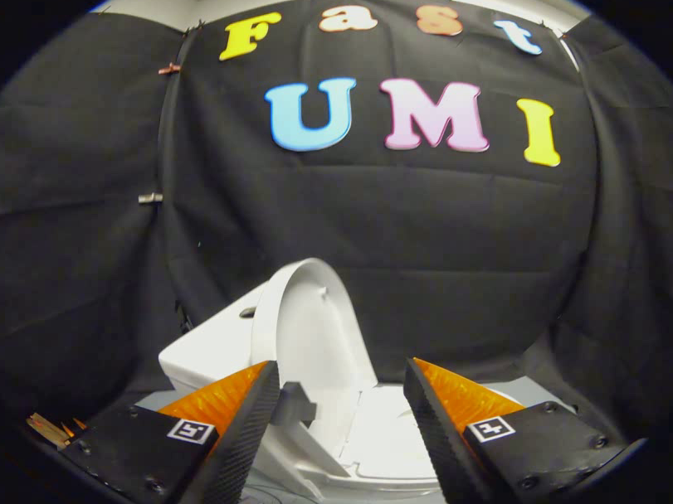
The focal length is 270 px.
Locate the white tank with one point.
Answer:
[212, 346]

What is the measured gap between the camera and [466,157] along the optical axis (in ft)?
2.467

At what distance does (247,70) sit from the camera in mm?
879

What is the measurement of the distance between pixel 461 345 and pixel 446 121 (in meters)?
0.908

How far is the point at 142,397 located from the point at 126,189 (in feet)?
3.667

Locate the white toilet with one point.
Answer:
(387, 446)

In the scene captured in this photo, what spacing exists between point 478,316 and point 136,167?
1.509m

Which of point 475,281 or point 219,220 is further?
point 219,220

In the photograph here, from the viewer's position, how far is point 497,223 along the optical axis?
0.766m

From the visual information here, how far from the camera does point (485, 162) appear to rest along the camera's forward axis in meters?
0.741

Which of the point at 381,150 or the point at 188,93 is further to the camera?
the point at 188,93

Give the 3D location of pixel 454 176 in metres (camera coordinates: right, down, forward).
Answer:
(0.368, -0.273, 0.770)

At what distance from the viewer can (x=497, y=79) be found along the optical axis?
67.8 centimetres

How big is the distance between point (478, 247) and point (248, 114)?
1002mm

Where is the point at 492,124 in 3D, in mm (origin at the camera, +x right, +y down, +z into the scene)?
(523, -502, 715)

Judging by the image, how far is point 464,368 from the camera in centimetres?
90.6

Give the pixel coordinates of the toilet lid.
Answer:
(312, 329)

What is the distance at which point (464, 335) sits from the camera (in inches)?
34.07

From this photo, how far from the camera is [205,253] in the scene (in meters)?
1.018

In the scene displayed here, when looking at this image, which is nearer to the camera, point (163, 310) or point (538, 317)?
point (538, 317)
